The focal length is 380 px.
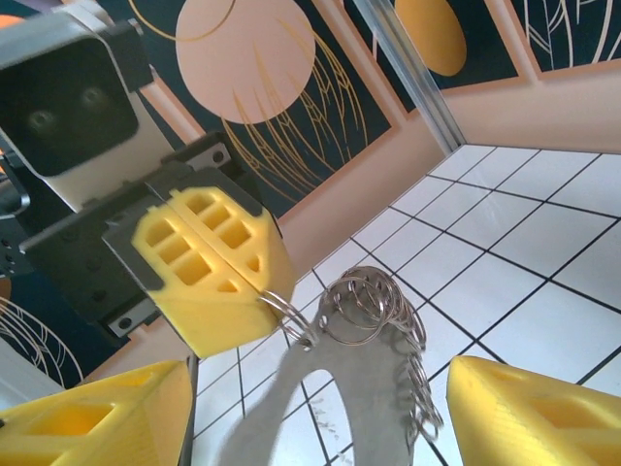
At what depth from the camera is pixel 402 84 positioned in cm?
78.3

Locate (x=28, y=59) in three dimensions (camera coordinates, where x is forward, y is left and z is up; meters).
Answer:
(0.115, 0.085, 0.054)

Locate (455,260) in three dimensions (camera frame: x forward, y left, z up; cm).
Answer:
(51.8, -19.7, -3.2)

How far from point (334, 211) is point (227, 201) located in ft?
2.20

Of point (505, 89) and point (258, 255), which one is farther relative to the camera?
point (505, 89)

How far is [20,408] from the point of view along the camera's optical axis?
0.07 m

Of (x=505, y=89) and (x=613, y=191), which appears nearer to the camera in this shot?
(x=613, y=191)

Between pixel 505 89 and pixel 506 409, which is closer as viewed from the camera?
pixel 506 409

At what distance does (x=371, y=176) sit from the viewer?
814 mm

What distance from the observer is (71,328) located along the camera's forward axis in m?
0.76

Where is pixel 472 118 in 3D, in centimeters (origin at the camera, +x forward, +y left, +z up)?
(73.7, -31.3, 22.8)

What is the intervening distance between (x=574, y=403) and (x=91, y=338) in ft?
2.87

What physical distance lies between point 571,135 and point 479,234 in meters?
0.20

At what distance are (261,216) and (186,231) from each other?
1.09 inches

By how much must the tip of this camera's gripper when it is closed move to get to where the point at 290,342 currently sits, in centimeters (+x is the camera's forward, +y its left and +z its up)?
(52.5, 3.4, -13.5)

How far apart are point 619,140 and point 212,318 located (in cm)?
58.1

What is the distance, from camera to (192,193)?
0.15m

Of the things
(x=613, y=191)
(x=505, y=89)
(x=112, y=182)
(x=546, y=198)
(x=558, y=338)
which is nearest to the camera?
(x=112, y=182)

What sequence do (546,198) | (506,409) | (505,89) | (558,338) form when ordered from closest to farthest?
(506,409)
(558,338)
(546,198)
(505,89)

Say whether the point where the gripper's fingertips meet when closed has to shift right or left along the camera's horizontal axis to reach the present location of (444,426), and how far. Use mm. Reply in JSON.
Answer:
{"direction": "right", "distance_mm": 122}

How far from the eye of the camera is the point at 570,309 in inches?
14.15

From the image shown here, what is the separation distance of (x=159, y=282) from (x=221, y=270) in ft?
0.07

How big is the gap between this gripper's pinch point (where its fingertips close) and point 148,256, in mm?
76

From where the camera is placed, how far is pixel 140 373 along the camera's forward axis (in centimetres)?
8.3

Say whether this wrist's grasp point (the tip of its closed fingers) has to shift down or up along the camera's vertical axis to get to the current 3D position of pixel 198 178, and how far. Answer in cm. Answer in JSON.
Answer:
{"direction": "up", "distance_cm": 5.9}

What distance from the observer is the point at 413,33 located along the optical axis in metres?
0.71

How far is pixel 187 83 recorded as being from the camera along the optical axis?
0.70m
